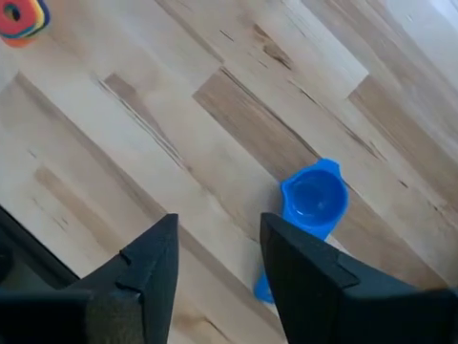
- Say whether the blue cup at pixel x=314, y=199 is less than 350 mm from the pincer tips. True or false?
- True.
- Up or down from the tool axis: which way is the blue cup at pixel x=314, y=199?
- Down.
